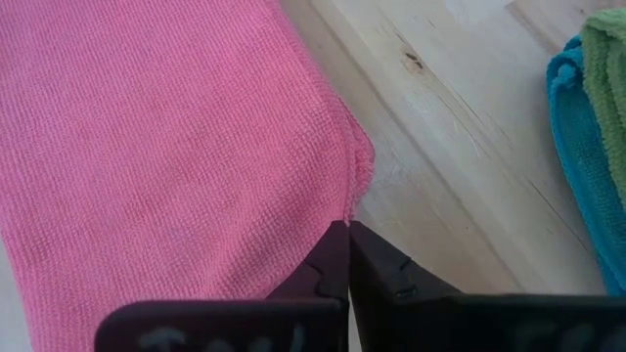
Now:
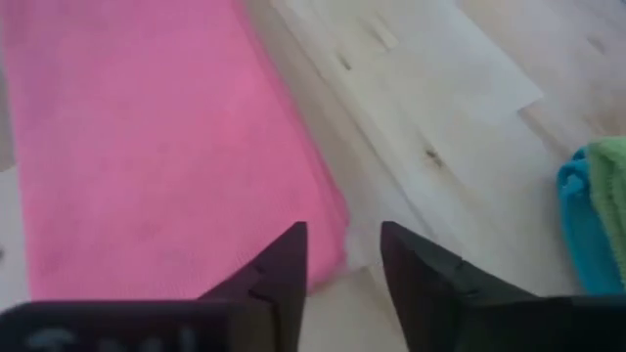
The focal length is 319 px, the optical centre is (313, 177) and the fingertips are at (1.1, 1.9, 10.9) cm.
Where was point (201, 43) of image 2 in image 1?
out of view
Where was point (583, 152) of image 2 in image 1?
[576, 39]
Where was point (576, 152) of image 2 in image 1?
[567, 42]
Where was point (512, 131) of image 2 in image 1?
[498, 27]
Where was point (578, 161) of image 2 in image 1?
[570, 51]
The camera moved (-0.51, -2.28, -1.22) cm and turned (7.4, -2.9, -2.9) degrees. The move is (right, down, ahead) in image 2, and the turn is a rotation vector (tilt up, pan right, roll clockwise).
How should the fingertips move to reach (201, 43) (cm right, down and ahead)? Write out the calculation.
In image 1: out of view, so can't triangulate
Depth ≈ 20.0 cm
Right of the camera = (x - centre x) × depth / focal length = (201 - 313) × 20.0 / 319 = -7.0 cm
Down from the camera = (y - centre y) × depth / focal length = (43 - 177) × 20.0 / 319 = -8.4 cm
From the fingertips = (right, down, depth) - fingertips = (-7.0, -8.4, 20.0) - (1.1, 1.9, 10.9) = (-8.1, -10.3, 9.1) cm
If I closed now, would that point be between the fingertips? no
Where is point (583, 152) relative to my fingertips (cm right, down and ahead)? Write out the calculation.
In image 1: (576, 39)
Lens distortion: small
Without the rotation = (576, 39) rotated by (-7.4, 2.9, 2.9) degrees = (597, 94)
Parallax in y = 94 - 152 = -58 px
Pixels from centre = 94 - 177 = -83 px
Depth = (focal length × move down - pixels from centre × move ahead) / parallax = (319 × (-2.28) - (-83) × (-1.22)) / (-58) = (-727.32 - 101.26) / (-58) = -828.58 / (-58) = 14.3 cm
Right of the camera ≈ 12.3 cm
Down from the camera ≈ -1.2 cm
From the fingertips = (right, down, depth) - fingertips = (12.3, -1.2, 14.3) - (1.1, 1.9, 10.9) = (11.2, -3.1, 3.4) cm
If I closed now, would that point be between the fingertips? no
